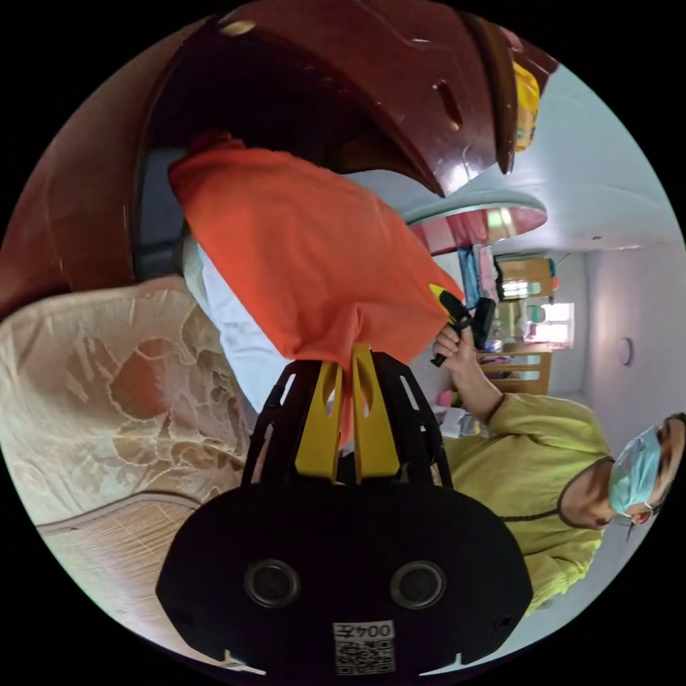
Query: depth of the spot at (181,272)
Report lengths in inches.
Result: About 7 inches from the camera.
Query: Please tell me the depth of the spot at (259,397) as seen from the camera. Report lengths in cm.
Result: About 26 centimetres.
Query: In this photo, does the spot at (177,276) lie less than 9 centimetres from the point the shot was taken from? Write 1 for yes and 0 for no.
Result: 0
